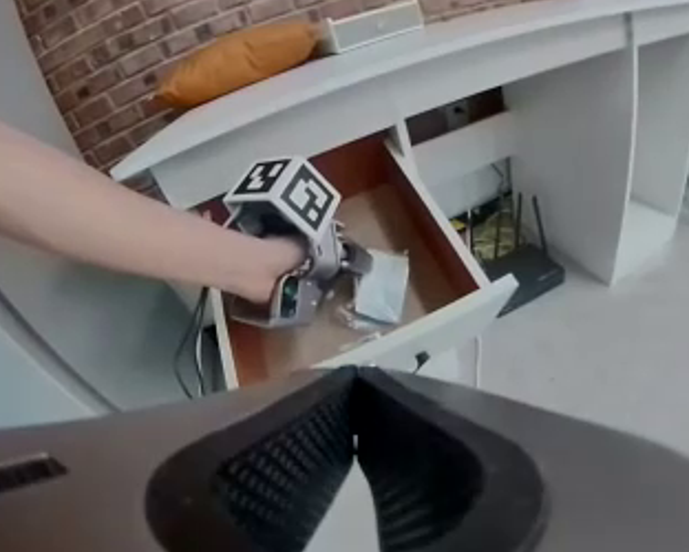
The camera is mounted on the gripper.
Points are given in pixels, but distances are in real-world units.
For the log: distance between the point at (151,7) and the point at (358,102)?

0.702m

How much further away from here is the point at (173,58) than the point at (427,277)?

0.217m

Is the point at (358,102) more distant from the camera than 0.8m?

no

